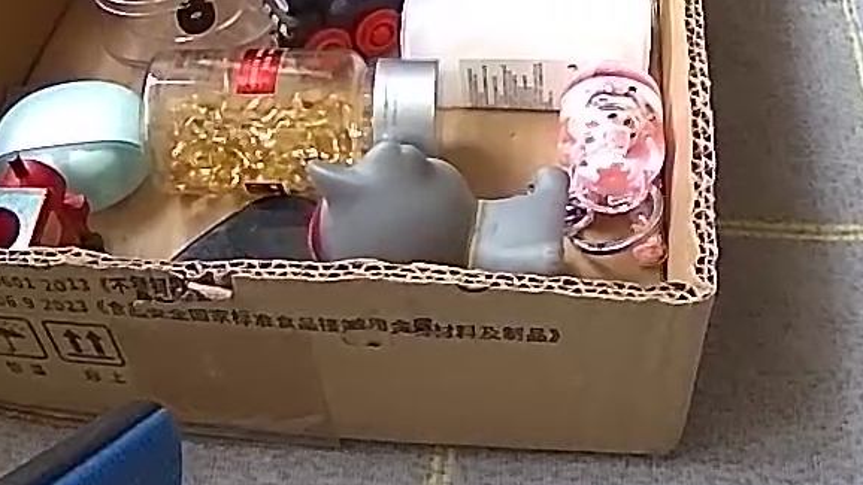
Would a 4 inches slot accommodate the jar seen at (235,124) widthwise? yes
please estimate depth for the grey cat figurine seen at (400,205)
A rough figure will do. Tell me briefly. About 12 inches from the camera.
